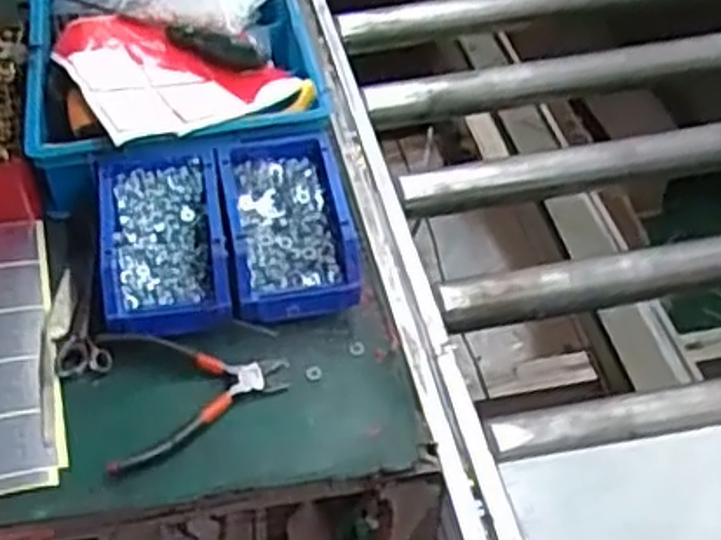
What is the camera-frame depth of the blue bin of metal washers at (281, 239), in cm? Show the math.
Edges: (279, 137), (304, 319)
Actual span parallel to the image plane ≈ 16.1 cm
Apparent span = √((304 − 279)² + (319 − 137)²) = 184 px
Focal length ≈ 980 px
Distance = focal length × actual span ÷ apparent span = 980 × 16.1 ÷ 184 = 85.8 cm
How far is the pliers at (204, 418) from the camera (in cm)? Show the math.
Edges: (106, 472), (287, 360)
Actual span parallel to the image plane ≈ 16.8 cm
Apparent span = √((287 − 106)² + (472 − 360)²) = 213 px
Distance = focal length × actual span ÷ apparent span = 980 × 16.8 ÷ 213 = 77.3 cm
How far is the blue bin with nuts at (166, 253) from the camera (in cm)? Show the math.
Edges: (164, 152), (164, 336)
Actual span parallel to the image plane ≈ 16.0 cm
Apparent span = 336 − 152 = 184 px
Distance = focal length × actual span ÷ apparent span = 980 × 16.0 ÷ 184 = 85.2 cm
